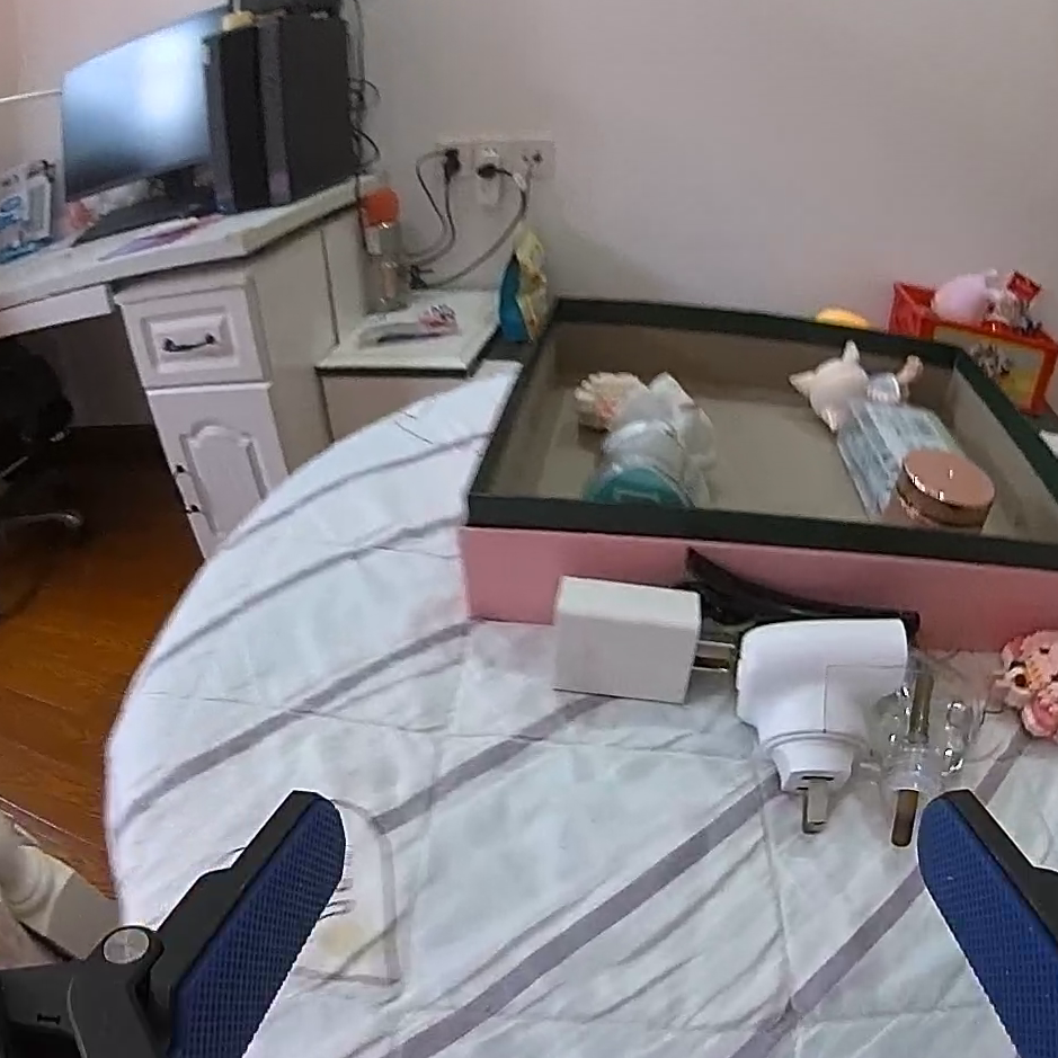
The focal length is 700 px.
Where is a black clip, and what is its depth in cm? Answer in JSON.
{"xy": [755, 594], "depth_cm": 25.3}
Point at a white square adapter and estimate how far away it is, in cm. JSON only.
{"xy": [625, 639], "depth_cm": 23.7}
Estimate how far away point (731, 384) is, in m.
0.443
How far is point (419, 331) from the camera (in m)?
1.172
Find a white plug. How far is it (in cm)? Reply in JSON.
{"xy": [817, 690], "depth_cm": 21.4}
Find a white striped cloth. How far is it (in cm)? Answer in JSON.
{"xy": [642, 983], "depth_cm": 17.2}
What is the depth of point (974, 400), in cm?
39.3
